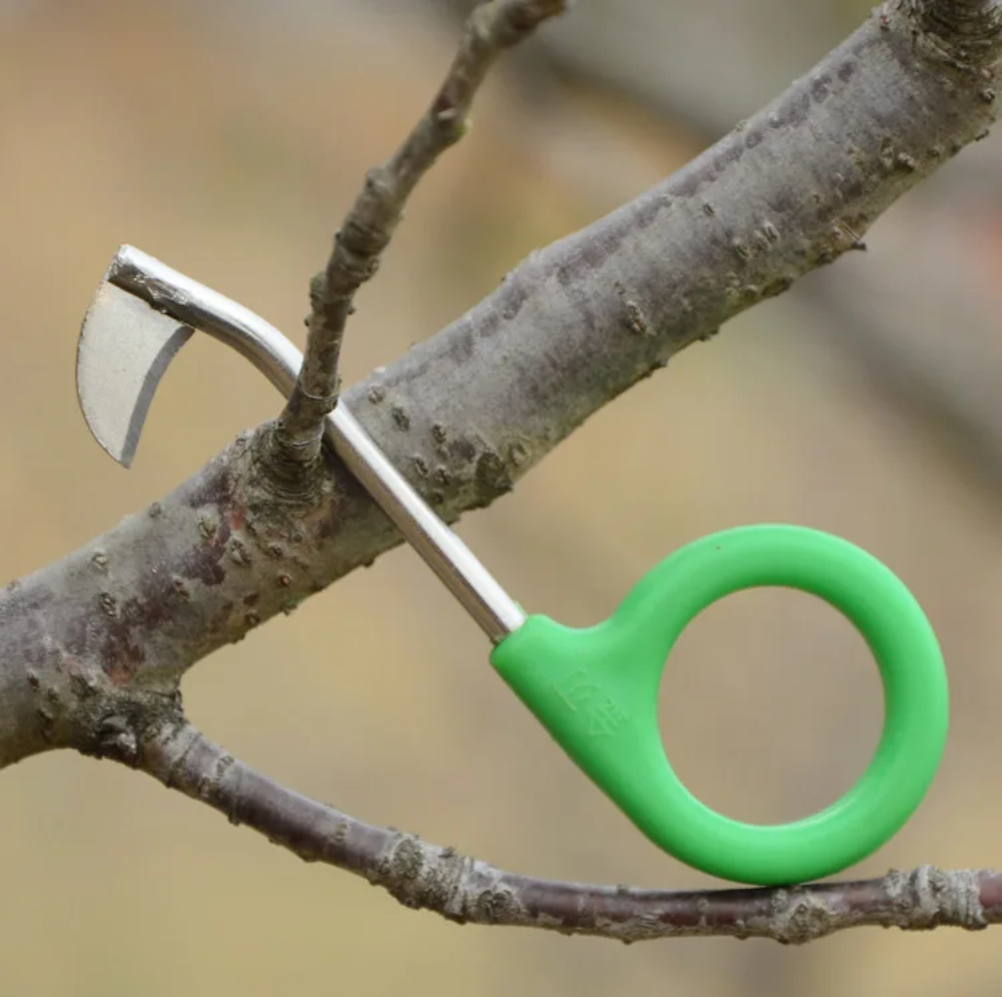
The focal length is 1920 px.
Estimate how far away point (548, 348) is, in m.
0.205
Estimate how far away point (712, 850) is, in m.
0.200
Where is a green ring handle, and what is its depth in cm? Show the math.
Position in the image: (635, 660)
Endpoints: (498, 672), (947, 725)
Size in pixels = √((947 − 498)² + (725 − 672)²) = 452 px
Real size ≈ 4.7 cm
Depth = focal length × real size / size in pixels = 1920 × 4.7 / 452 = 20.0 cm
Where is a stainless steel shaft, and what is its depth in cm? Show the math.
Position in the image: (337, 431)
Endpoints: (124, 246), (521, 623)
Size in pixels = √((521 − 124)² + (623 − 246)²) = 547 px
Real size ≈ 5.7 cm
Depth = focal length × real size / size in pixels = 1920 × 5.7 / 547 = 20.0 cm
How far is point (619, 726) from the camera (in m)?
0.202
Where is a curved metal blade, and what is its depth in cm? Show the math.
Position in the image: (122, 365)
Endpoints: (111, 455), (131, 294)
Size in pixels = √((131 − 111)² + (455 − 294)²) = 162 px
Real size ≈ 1.7 cm
Depth = focal length × real size / size in pixels = 1920 × 1.7 / 162 = 20.1 cm
